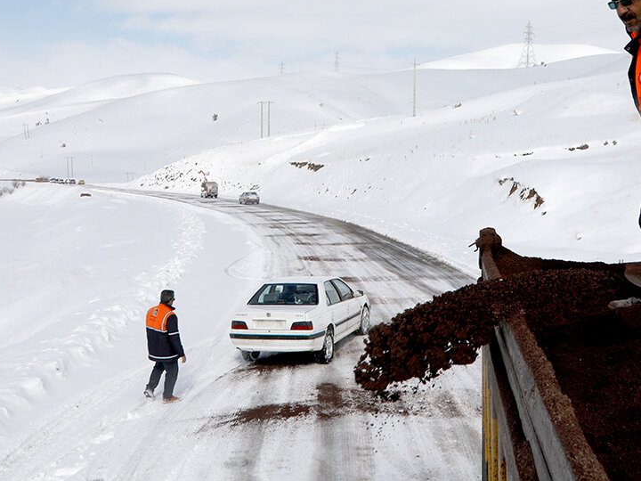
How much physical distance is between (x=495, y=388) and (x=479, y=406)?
496 cm

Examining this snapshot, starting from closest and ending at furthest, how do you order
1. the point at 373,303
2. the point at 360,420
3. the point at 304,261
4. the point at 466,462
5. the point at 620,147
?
the point at 466,462
the point at 360,420
the point at 373,303
the point at 304,261
the point at 620,147

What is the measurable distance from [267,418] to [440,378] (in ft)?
8.39

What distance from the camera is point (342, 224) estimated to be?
29.5 metres

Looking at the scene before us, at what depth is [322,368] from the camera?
9.59 meters

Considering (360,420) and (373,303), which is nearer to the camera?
(360,420)

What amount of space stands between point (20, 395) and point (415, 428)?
208 inches

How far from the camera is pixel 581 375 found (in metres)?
2.23

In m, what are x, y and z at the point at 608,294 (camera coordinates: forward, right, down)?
(2.74, 1.30, 0.24)

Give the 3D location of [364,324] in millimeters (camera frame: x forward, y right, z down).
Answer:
(11599, 836, 1586)

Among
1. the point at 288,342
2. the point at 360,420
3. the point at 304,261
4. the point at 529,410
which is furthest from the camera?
the point at 304,261

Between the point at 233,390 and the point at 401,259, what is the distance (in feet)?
35.4

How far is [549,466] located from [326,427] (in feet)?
18.7

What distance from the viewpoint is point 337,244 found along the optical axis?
74.3 ft

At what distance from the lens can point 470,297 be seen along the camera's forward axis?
2.66 m

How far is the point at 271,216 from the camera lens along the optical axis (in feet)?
117

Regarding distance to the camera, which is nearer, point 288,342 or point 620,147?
point 288,342

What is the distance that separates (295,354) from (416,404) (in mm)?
3481

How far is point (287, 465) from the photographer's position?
616cm

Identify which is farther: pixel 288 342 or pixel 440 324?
pixel 288 342

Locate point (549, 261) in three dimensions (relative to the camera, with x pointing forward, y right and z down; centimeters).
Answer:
(441, 166, 15)

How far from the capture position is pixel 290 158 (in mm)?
64671

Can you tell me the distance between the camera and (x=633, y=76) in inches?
101
